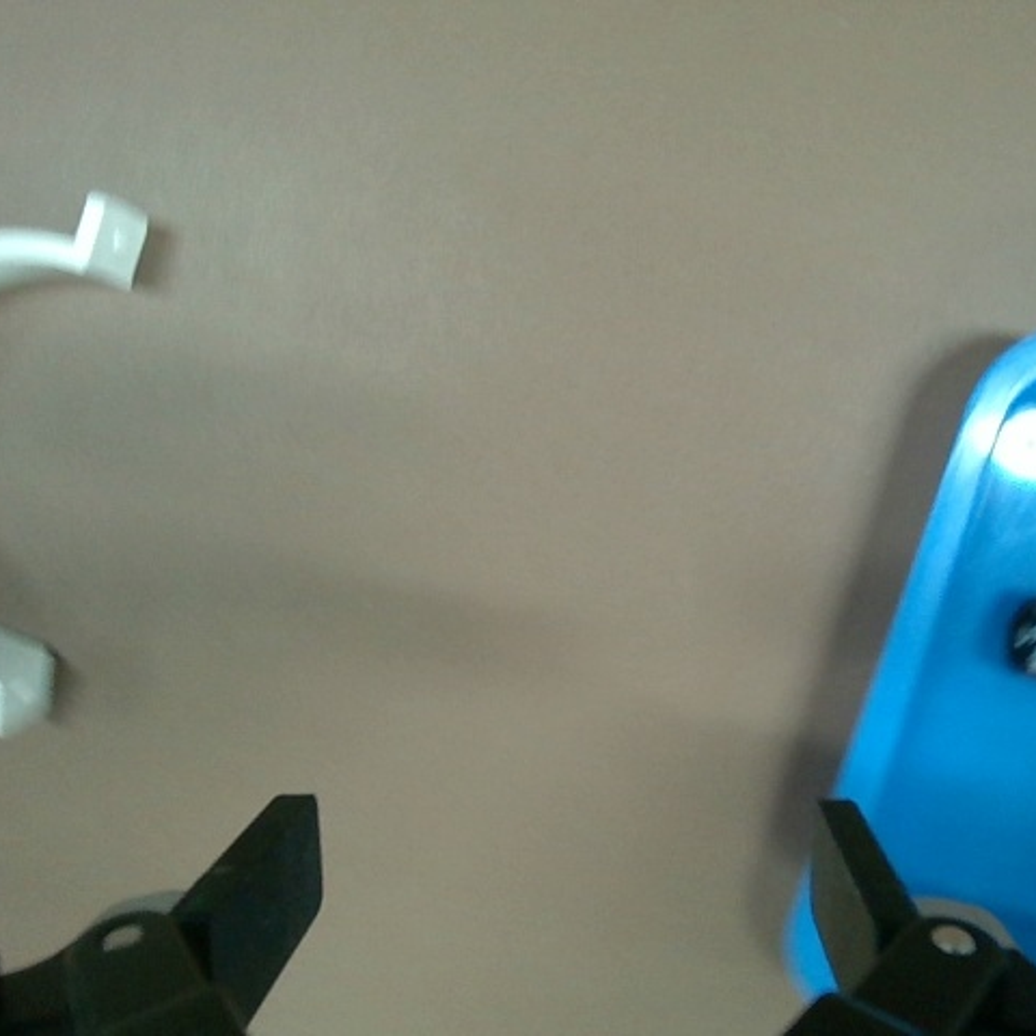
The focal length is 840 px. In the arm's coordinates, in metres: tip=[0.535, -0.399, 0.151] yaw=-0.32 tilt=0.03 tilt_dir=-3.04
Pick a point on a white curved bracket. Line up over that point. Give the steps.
White curved bracket: at (9, 668)
Spot straight below the gripper: (603, 647)
Gap right in the image ≈ -0.227 m
Gap up in the image ≈ -0.002 m
Image right, in the arm's axes = (cos(yaw), sin(yaw)) = (cos(-0.32), sin(-0.32)) = (0.949, -0.315)
Image up, in the arm's axes = (-sin(yaw), cos(yaw)) = (0.315, 0.949)
Move = gap right * image right + gap up * image up = -0.227 * (0.949, -0.315) + (-0.002) * (0.315, 0.949) = (-0.216, 0.070) m
New position = tip + move = (0.535, -0.399) + (-0.216, 0.070) = (0.319, -0.329) m
Distance to move = sqrt((-0.216)^2 + 0.070^2) = 0.227 m
Lined up to begin with (within 0.02 m)? 0.227 >= 0.02, so no
